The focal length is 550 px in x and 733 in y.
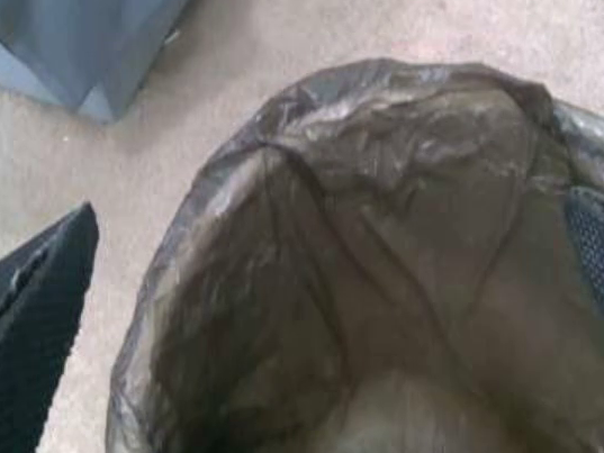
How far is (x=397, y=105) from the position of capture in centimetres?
26.3

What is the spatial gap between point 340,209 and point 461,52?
1.423 feet

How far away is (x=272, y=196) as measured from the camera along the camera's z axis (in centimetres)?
26.7

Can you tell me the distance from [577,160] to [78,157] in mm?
548

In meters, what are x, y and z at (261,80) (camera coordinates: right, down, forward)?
(-0.052, -0.135, 0.668)

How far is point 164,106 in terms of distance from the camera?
66.6cm

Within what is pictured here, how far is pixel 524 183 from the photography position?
276 millimetres

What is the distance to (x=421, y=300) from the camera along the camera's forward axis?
0.361 meters

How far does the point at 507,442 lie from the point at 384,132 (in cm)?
24.3

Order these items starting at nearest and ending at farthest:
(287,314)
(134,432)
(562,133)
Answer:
(134,432) → (562,133) → (287,314)

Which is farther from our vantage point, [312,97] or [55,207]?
[55,207]

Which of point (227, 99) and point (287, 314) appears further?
point (227, 99)

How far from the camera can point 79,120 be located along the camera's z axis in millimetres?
665

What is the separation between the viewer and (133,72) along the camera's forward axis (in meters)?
0.646

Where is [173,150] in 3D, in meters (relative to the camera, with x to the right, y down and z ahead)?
(-0.151, -0.067, 0.631)

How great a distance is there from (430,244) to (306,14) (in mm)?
448

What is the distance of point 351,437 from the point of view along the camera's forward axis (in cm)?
46.0

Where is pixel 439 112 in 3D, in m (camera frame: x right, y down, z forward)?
(0.065, -0.041, 0.264)

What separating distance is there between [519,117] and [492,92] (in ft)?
0.050

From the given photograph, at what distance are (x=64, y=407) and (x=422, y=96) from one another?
392mm

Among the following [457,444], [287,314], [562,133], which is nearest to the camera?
[562,133]

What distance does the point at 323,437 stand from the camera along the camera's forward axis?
45.5cm

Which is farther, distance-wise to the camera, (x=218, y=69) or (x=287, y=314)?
(x=218, y=69)
